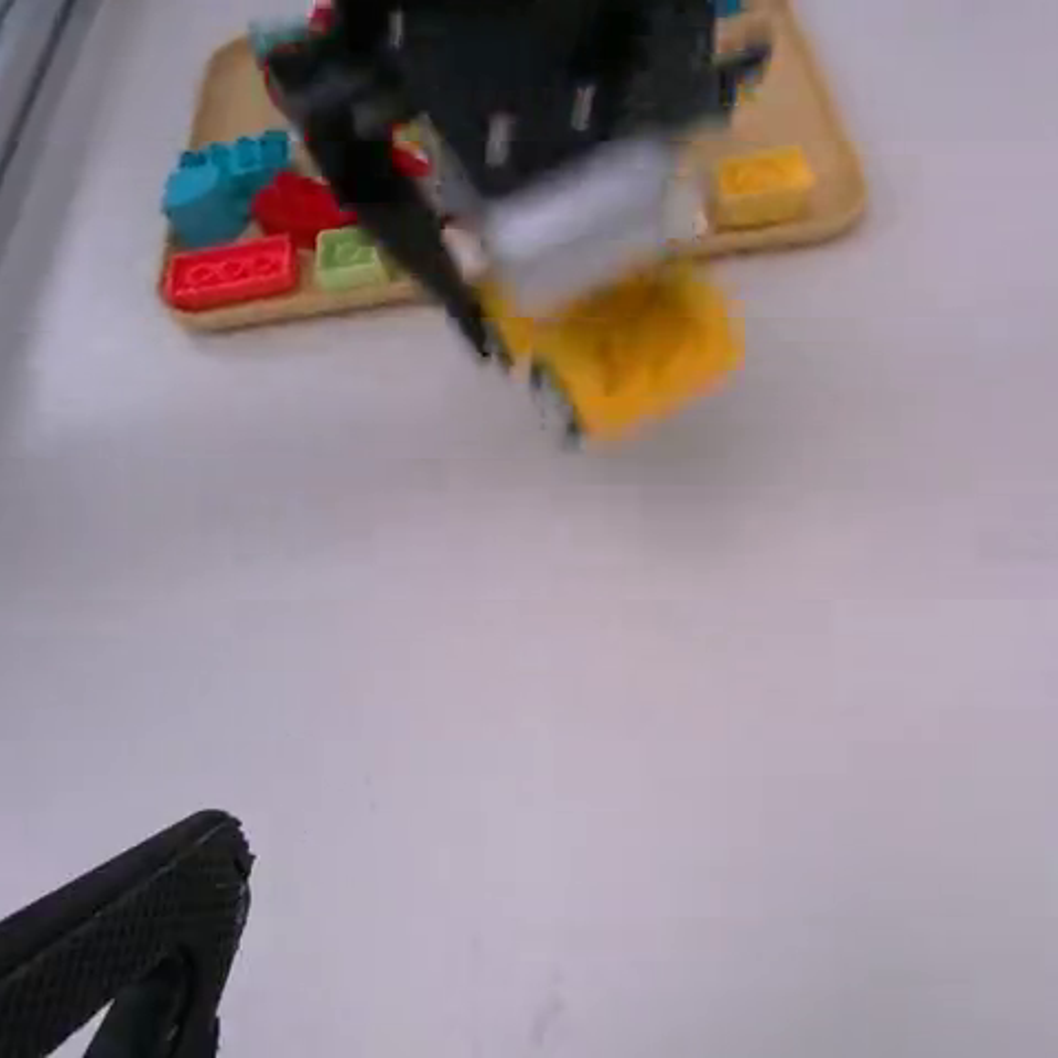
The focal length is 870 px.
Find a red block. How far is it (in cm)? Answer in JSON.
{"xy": [230, 274], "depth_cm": 44.8}
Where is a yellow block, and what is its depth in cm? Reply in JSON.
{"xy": [763, 190], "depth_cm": 44.0}
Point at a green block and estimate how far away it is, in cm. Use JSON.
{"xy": [351, 256], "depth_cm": 43.7}
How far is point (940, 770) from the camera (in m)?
0.312
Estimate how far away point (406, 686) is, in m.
0.341
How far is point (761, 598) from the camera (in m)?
0.351
